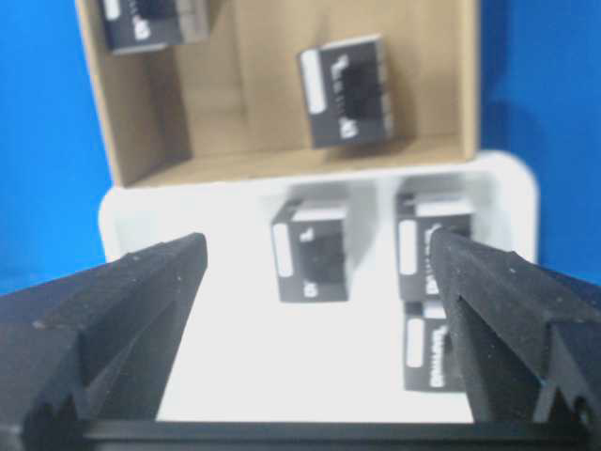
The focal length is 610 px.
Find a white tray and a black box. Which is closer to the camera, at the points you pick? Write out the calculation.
White tray: pixel (259, 359), depth ≈ 49.5 cm
Black box: pixel (343, 72), depth ≈ 35.2 cm
Comparison: 35.2 < 49.5
Answer: black box
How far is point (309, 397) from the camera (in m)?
0.50
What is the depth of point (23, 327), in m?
0.09
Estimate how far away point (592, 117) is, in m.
0.39
